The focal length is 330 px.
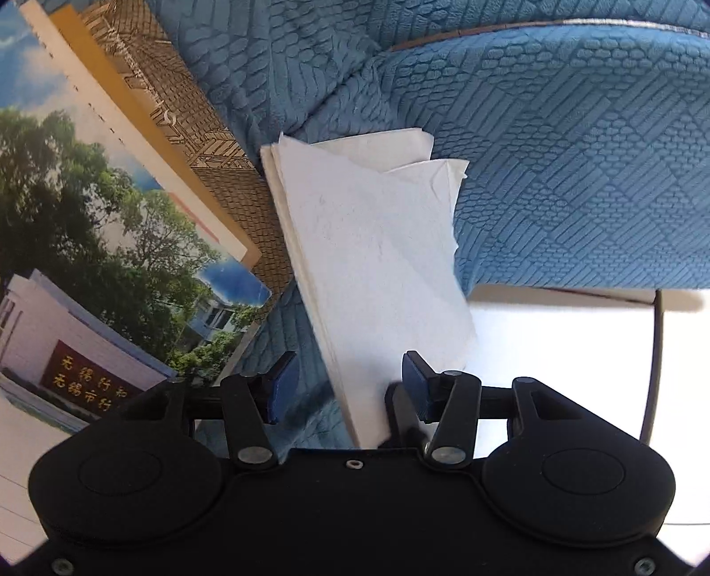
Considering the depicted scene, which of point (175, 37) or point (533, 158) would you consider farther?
point (533, 158)

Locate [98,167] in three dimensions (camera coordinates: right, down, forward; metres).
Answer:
(-0.082, -0.036, 0.079)

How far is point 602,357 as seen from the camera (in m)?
0.433

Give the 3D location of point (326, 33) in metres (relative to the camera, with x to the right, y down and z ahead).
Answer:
(-0.020, -0.186, 0.200)

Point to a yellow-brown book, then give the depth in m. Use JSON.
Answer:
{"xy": [178, 111], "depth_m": 0.125}

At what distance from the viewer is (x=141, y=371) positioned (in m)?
0.097

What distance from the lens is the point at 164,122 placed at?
120mm

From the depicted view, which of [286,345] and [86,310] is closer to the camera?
[86,310]

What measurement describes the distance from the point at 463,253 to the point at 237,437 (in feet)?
1.447

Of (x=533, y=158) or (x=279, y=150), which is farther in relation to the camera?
(x=533, y=158)

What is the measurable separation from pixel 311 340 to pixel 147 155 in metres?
0.165

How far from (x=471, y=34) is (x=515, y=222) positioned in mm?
242

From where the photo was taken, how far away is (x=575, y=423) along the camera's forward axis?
0.061 meters

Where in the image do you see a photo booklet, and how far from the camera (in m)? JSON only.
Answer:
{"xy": [111, 231], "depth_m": 0.087}

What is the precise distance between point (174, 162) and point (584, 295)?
640mm

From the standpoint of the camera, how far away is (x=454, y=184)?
1.212 ft

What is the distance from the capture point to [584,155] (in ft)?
0.838

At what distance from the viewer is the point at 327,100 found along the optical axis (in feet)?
0.725

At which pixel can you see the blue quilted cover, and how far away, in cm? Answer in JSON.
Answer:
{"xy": [577, 155], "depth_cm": 26.0}

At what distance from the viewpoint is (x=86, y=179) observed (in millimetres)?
77
